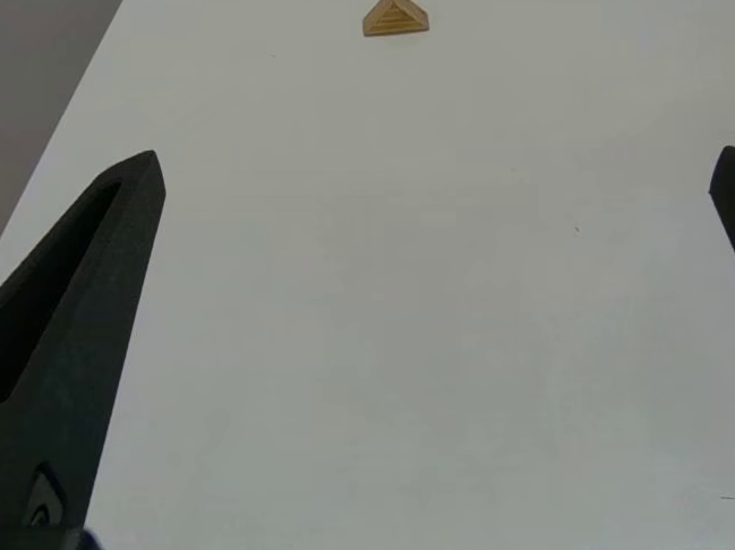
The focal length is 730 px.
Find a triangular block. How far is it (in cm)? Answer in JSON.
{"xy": [396, 16], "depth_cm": 52.4}
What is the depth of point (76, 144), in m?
0.471
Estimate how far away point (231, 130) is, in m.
0.467
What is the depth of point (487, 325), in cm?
34.4
